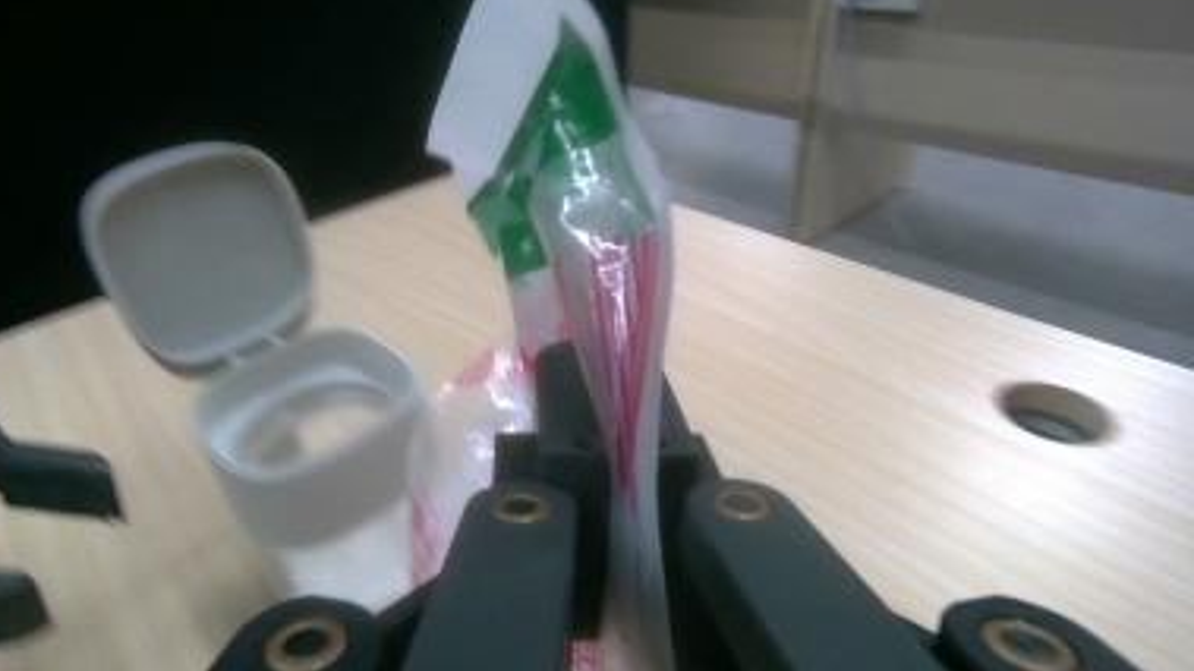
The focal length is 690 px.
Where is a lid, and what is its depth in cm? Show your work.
Location: (193, 234)
Opposite edges: (160, 152), (246, 352)
Apparent span = sqrt((246 - 160)^2 + (352 - 152)^2) = 218 px
True span: about 7.9 cm
Distance = focal length * true span / apparent span = 690 * 7.9 / 218 = 25.0 cm
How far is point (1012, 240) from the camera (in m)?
1.734
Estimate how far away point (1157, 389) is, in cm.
35.9
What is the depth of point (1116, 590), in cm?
26.6
